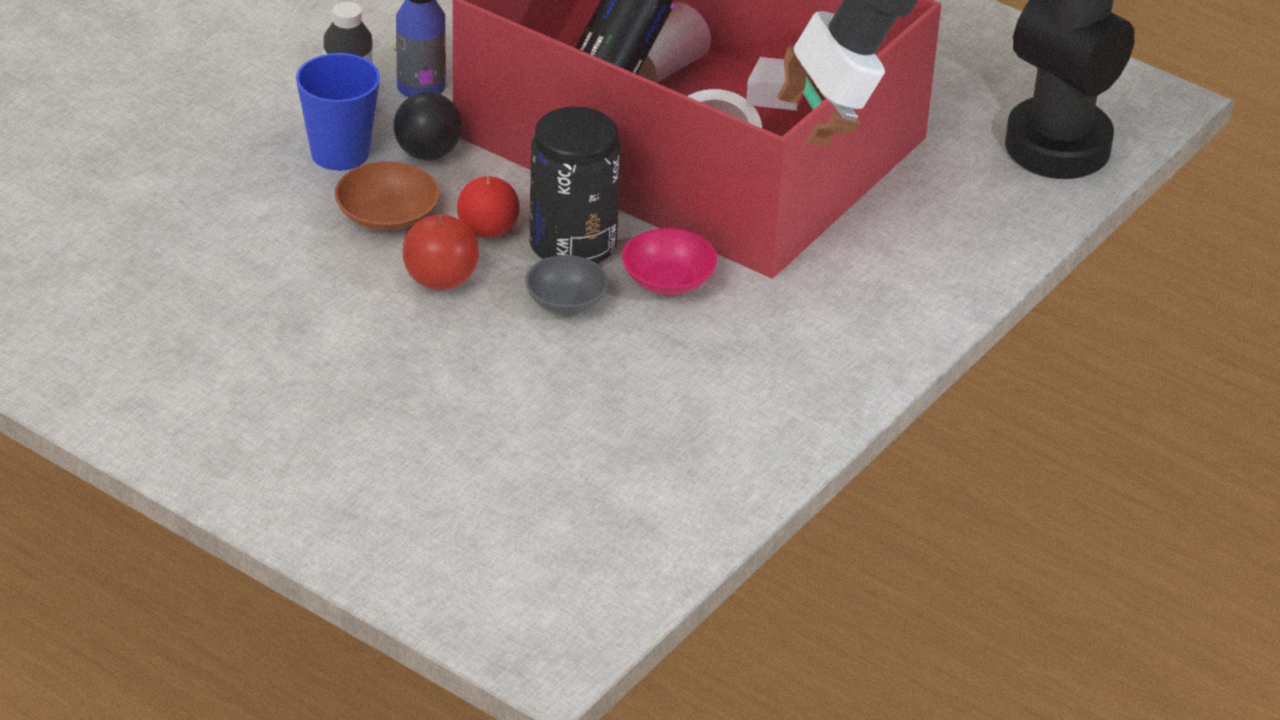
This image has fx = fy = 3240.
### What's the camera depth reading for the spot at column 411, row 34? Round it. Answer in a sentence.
The depth of the spot at column 411, row 34 is 3.4 m.

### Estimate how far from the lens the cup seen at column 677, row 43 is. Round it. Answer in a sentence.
The camera is separated from the cup seen at column 677, row 43 by 3.5 m.

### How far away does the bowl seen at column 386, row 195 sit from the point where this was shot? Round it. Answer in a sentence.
The photo places the bowl seen at column 386, row 195 at a depth of 3.3 m.

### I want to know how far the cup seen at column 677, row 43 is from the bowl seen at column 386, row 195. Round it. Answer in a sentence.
Measured in 3D, the distance from the cup seen at column 677, row 43 to the bowl seen at column 386, row 195 is 0.4 m.

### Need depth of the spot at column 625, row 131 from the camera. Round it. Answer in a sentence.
The depth at the spot at column 625, row 131 is 3.2 m.

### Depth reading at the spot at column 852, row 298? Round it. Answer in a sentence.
From the viewpoint of this photo, the spot at column 852, row 298 is 3.2 m away.

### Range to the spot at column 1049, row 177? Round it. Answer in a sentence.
From the lens, the spot at column 1049, row 177 is about 3.4 m away.

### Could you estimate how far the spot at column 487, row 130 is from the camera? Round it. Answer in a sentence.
Looking through the camera, the spot at column 487, row 130 is about 3.4 m away.

